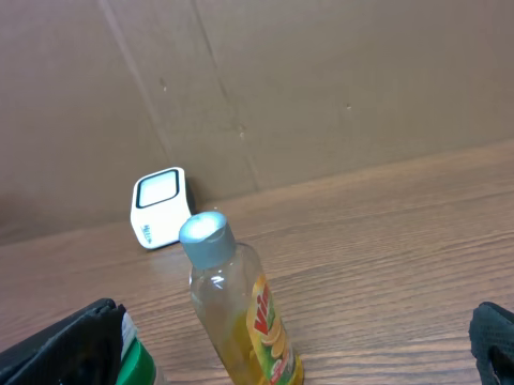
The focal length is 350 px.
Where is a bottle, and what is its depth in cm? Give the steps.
Pixel: (238, 314)
Edge pixels: (200, 318), (269, 290)
Size in the image = √((269 - 200)² + (318 - 290)²) = 74 px
Physical size ≈ 4.8 cm
Depth = focal length · physical size / size in the image = 350 · 4.8 / 74 = 22.7 cm
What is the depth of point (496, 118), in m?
0.570
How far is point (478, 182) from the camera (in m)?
0.487
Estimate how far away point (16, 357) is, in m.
0.063
